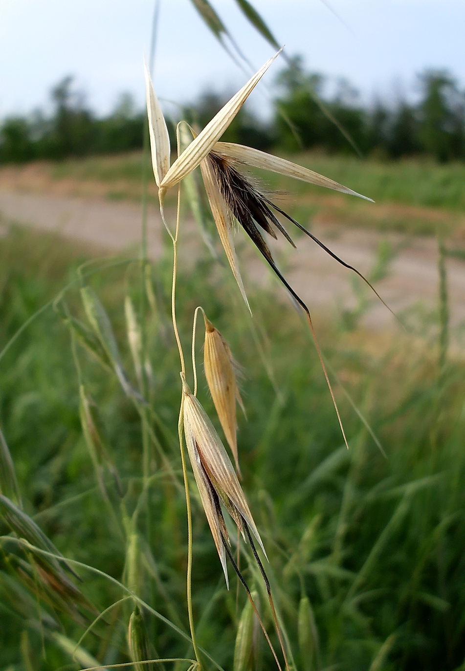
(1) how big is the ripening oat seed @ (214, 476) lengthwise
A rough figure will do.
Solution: 26 mm
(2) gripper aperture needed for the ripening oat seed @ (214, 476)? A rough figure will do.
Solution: 5 mm
